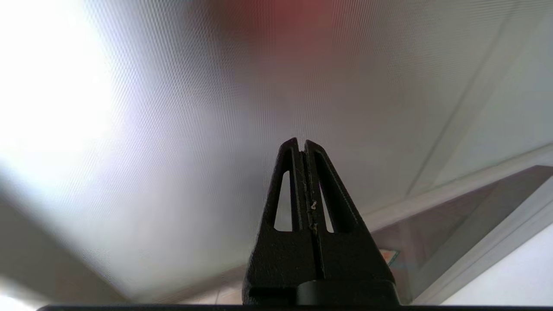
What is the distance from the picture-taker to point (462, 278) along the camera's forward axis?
72.8 centimetres

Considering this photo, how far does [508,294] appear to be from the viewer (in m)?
0.599

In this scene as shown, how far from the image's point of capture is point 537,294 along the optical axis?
53.2 centimetres

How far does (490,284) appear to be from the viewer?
655mm

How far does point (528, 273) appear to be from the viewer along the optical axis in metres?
0.556

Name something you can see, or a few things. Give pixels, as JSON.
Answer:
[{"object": "blurred grey pane", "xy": [173, 130]}]

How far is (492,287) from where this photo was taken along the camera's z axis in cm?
64.7

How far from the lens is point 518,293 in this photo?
576mm

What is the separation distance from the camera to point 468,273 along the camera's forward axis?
701 mm
